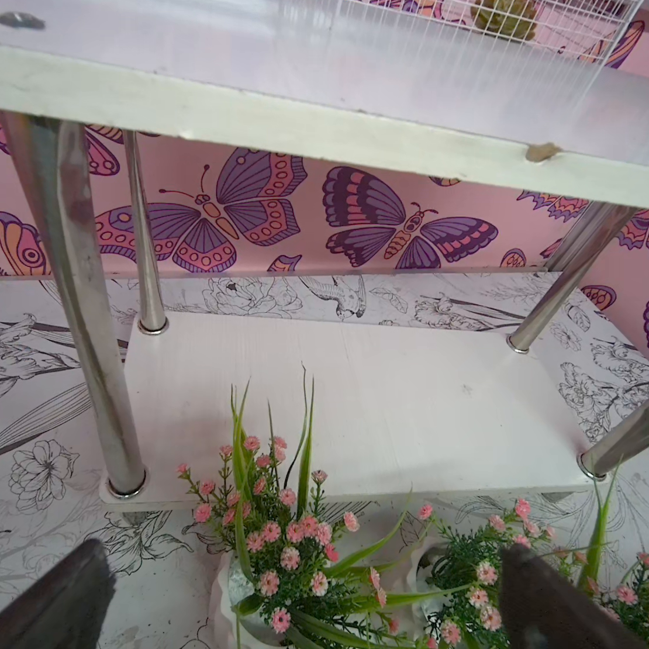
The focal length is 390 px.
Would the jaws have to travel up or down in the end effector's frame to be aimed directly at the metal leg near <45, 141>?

up

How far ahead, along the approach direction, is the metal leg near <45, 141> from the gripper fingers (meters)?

0.076 m

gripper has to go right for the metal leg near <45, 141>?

nope

